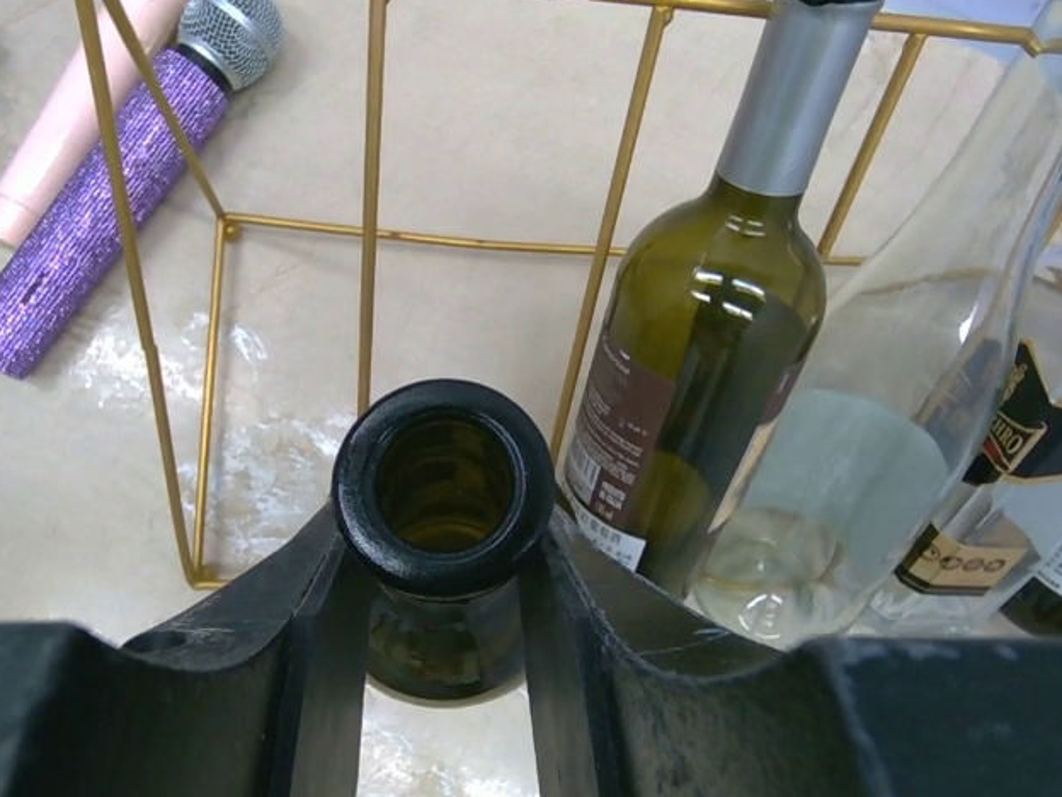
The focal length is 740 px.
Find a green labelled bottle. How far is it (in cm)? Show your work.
Location: (717, 303)
Opposite edges: (642, 233), (822, 314)
Size in the image = sqrt((822 - 642)^2 + (314 - 233)^2) = 197 px
Real size ≈ 6.7 cm
Distance from the camera = focal length * real size / size in the image = 740 * 6.7 / 197 = 25.2 cm
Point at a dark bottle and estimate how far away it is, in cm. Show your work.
Location: (431, 457)
Opposite edges: (348, 542), (536, 542)
Size in the image = 536 - 348 = 188 px
Real size ≈ 2.6 cm
Distance from the camera = focal length * real size / size in the image = 740 * 2.6 / 188 = 10.2 cm
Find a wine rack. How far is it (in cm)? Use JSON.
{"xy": [923, 28], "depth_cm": 22.8}
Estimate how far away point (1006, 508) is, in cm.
31.5
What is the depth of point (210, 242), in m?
0.405
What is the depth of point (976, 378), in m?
0.272
